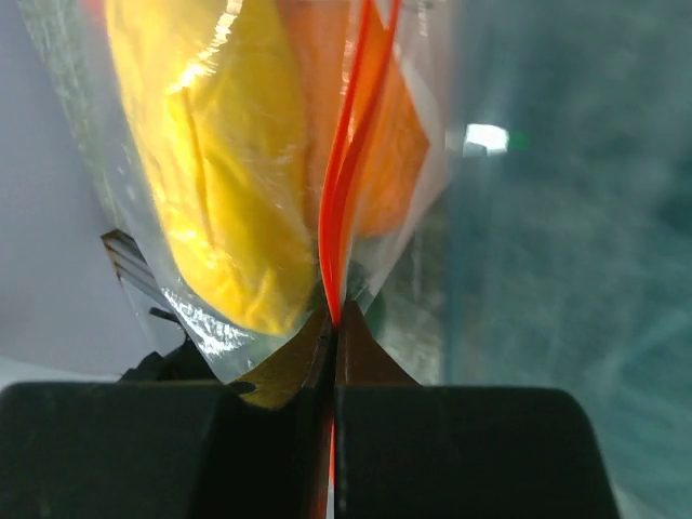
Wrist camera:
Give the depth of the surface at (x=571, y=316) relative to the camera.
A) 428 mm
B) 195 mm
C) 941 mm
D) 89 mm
B)
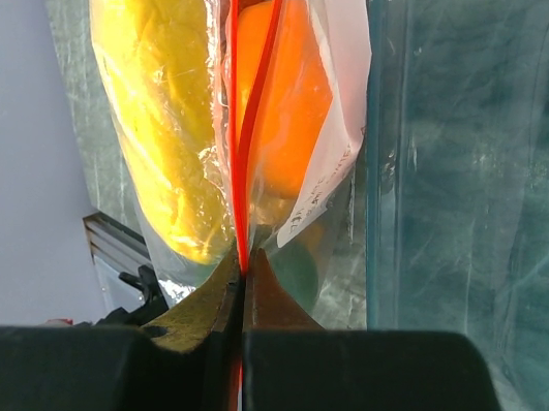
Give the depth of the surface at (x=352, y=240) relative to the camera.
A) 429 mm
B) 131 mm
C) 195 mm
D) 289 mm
D)
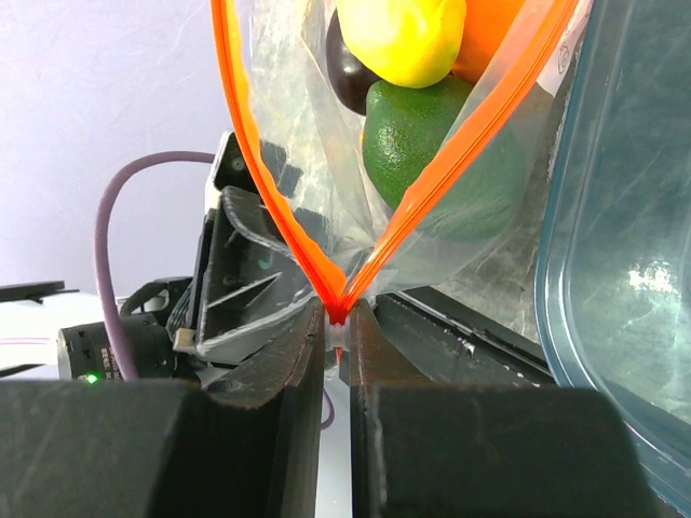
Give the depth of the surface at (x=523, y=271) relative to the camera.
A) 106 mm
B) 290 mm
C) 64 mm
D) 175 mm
B)
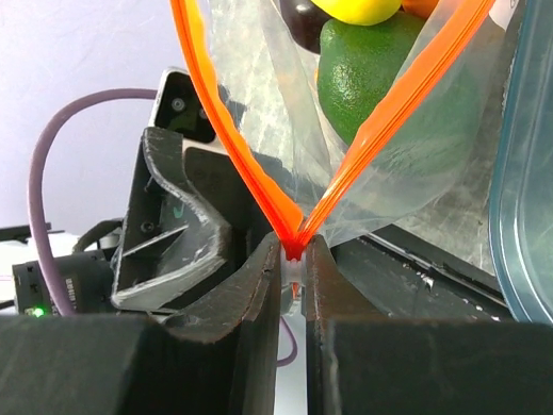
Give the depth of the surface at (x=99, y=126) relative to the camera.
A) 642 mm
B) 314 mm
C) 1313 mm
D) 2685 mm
A)
